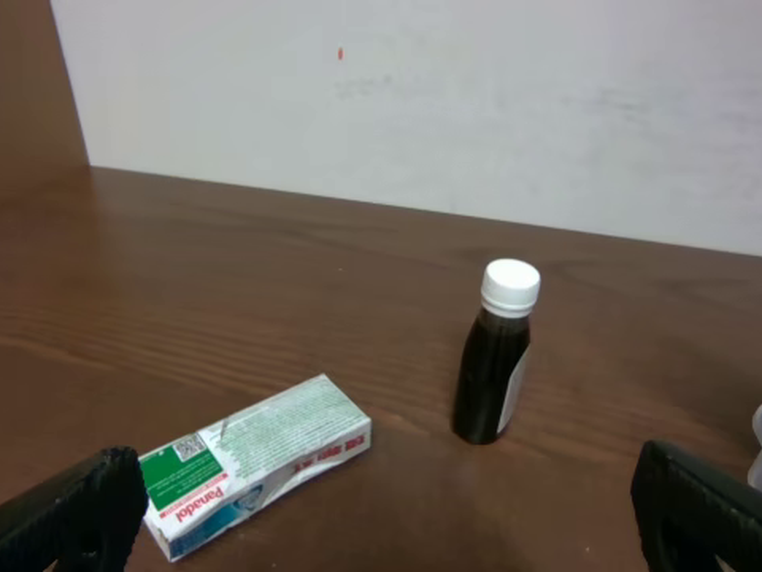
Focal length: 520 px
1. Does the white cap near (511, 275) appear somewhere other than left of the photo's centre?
Yes
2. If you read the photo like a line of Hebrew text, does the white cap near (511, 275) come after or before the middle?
Before
